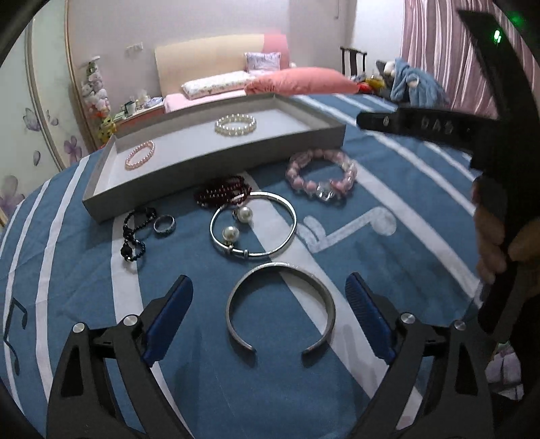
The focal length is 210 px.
Input: I'd like the distance from the camera to the spot at column 233, row 339. Report lengths in mm. Reply in plain English.
Output: The camera sees the spot at column 233, row 339 at a depth of 110 mm.
Input: Taking depth into account, what's the distance between the spot at column 336, row 346 and the spot at column 400, row 296? Report lengths in mm. Reply in plain English.
Output: Measured point to point, the spot at column 336, row 346 and the spot at column 400, row 296 are 62 mm apart.
Input: Is the spot at column 292, row 213 less than 100 mm away from where the picture was taken?
Output: No.
Input: How far does the spot at column 159, row 314 lie from the point of view of this shot? Report lengths in mm. Reply in plain English.
Output: Seen from the camera, the spot at column 159, row 314 lies at a depth of 72 mm.
Input: i need the depth for the spot at column 336, row 346
Report lengths in mm. Reply in plain English.
Output: The distance between the lens and the spot at column 336, row 346 is 105 mm.
Input: 2000 mm: is the spot at column 289, row 85 farther than that from the camera?
Output: No.
Input: Depth reading at the spot at column 203, row 188? Report lengths in mm. Reply in plain English.
Output: The distance from the camera to the spot at column 203, row 188 is 195 mm.
Input: depth of the spot at column 400, row 296
Report lengths in mm. Reply in plain English.
Output: The spot at column 400, row 296 lies at roughly 123 mm from the camera.
